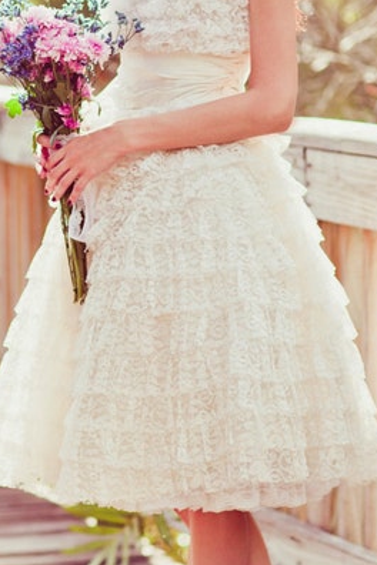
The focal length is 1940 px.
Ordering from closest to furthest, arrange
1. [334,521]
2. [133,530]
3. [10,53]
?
[10,53], [334,521], [133,530]

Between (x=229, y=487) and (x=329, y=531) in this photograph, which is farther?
(x=329, y=531)

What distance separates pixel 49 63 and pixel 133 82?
251 mm

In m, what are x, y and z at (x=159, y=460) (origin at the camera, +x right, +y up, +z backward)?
(-0.05, -0.30, -3.28)

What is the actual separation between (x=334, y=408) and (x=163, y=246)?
402 mm

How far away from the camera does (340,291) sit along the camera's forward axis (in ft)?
11.1

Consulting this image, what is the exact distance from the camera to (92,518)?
5.36 metres

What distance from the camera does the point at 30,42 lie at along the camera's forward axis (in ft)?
10.6

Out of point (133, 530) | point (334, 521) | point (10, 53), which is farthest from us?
point (133, 530)

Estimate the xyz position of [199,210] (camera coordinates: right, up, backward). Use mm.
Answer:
(18, 124, -3325)

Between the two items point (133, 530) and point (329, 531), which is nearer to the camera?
point (329, 531)

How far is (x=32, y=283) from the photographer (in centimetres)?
358

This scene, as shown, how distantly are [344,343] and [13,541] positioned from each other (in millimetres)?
2076

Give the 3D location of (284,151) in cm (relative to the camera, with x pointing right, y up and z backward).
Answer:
(21, 29, -431)

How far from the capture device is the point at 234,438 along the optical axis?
3.22m

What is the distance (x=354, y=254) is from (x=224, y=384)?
2.98ft

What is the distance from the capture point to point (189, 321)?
328 centimetres

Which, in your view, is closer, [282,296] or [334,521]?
[282,296]

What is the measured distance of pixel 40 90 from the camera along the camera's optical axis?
3306 mm

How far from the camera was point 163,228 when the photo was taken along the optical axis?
10.9 feet

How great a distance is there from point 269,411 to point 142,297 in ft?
0.96

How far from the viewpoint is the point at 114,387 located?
3.30 meters

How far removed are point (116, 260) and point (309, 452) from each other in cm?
47
